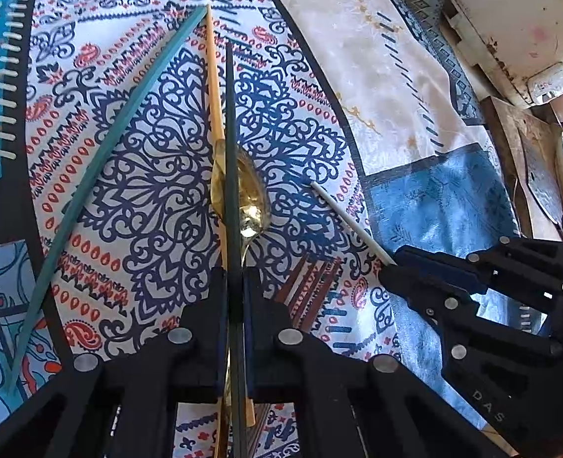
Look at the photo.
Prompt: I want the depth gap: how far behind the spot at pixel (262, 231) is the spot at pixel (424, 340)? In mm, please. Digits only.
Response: 44

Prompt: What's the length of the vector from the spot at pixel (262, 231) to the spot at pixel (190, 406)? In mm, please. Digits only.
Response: 90

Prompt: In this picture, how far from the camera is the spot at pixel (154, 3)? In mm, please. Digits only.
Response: 138

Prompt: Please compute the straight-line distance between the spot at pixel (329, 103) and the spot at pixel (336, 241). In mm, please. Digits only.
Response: 82

